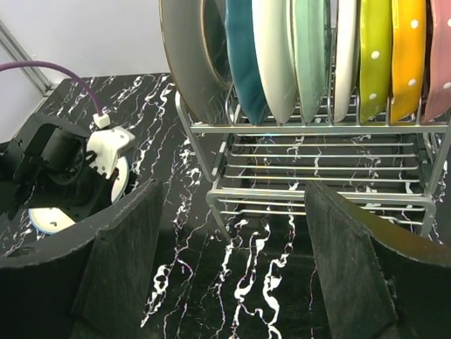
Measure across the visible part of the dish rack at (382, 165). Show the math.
Physical size ≈ 30.1 cm
Edge pixels: (198, 162), (444, 162)
Size in the image = 444 − 198 = 246 px
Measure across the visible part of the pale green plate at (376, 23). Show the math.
Physical size ≈ 2.5 cm
Edge pixels: (360, 25), (392, 25)
Size in the image = 392 − 360 = 32 px
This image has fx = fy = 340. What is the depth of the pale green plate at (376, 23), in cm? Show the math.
Depth = focal length × physical size / size in the image = 340 × 2.5 / 32 = 26.6 cm
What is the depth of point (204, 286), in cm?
49.8
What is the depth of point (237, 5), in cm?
30.6
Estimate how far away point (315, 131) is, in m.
0.384
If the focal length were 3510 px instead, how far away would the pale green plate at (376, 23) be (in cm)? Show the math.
Depth = focal length × physical size / size in the image = 3510 × 2.5 / 32 = 274.2 cm
